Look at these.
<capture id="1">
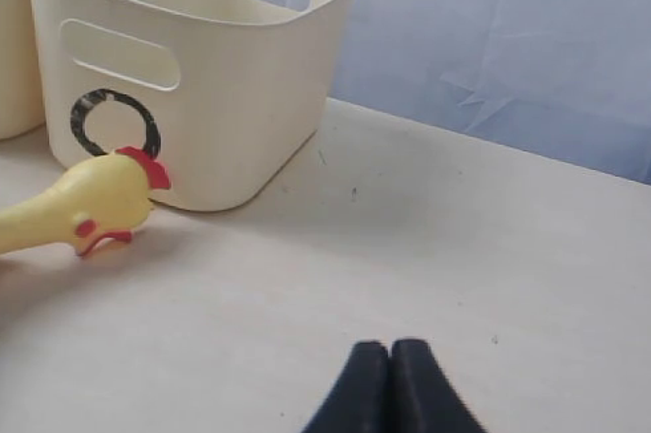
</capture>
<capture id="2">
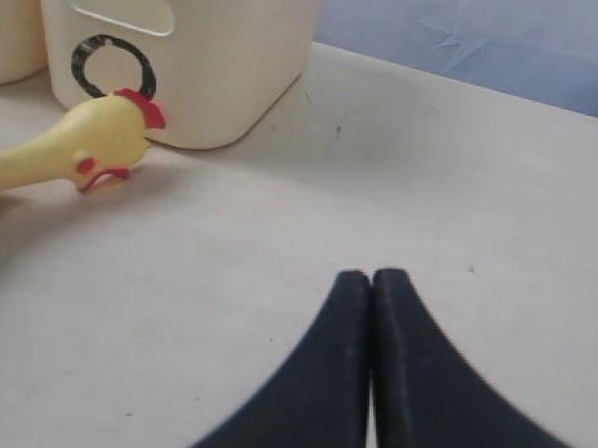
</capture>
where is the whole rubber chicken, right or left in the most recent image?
left
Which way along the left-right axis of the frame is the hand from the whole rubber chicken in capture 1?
right
